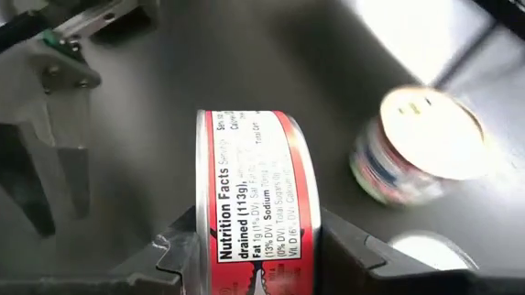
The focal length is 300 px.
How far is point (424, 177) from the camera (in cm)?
22.9
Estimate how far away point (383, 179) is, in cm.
25.9
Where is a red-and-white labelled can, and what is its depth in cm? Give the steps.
Location: (259, 220)
Edges: (197, 220), (320, 220)
Size in the image = 320 - 197 = 123 px
Actual size ~ 3.4 cm
Depth = focal length * actual size / size in the image = 300 * 3.4 / 123 = 8.3 cm
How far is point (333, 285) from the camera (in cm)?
7.3
